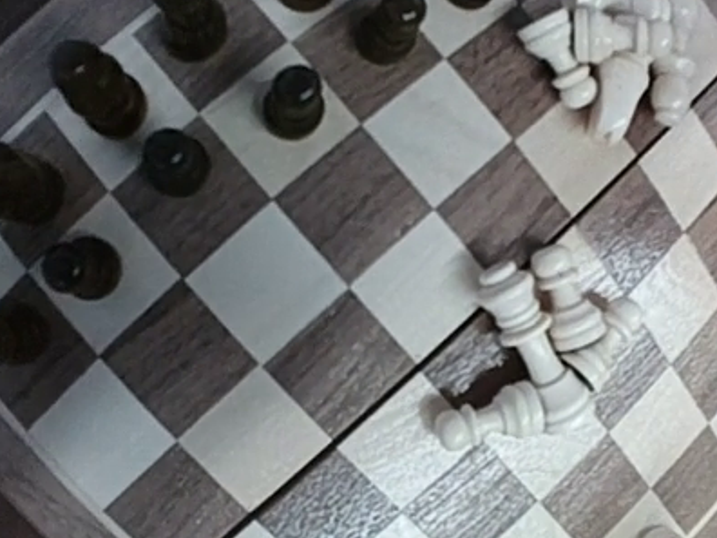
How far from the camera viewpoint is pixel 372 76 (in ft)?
0.517

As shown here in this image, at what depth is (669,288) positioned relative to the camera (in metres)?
0.174

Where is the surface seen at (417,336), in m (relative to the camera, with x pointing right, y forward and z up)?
(0.016, 0.161, -0.018)

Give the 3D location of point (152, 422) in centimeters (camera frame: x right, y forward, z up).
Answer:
(-5.4, 15.1, -4.0)

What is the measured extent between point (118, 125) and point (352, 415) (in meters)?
0.095

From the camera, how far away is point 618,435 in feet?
0.567

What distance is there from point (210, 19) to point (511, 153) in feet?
0.287

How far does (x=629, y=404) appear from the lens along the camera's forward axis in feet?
0.568

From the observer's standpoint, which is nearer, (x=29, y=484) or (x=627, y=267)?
(x=29, y=484)

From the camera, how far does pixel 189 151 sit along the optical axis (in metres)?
0.127

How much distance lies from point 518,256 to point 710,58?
102 mm

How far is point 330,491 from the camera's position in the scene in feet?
0.519

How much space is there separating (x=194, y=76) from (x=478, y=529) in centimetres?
15.0

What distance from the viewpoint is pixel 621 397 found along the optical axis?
0.566 ft

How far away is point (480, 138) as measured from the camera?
16.2 centimetres

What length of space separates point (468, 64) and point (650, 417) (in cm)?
12.2

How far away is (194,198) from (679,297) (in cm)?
14.8

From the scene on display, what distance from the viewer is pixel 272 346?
6.11 inches

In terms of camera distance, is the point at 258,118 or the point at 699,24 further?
the point at 699,24

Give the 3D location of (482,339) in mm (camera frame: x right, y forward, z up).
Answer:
(34, 164, -19)
